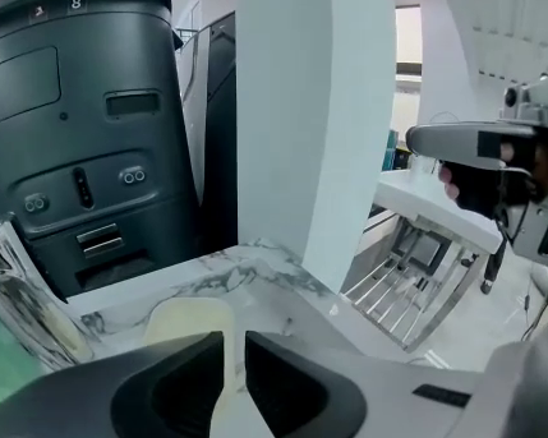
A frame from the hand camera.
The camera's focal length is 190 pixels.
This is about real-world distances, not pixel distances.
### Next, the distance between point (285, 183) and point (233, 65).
430 mm

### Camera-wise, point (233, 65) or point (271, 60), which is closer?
point (271, 60)

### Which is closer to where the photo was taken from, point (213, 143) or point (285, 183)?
point (285, 183)

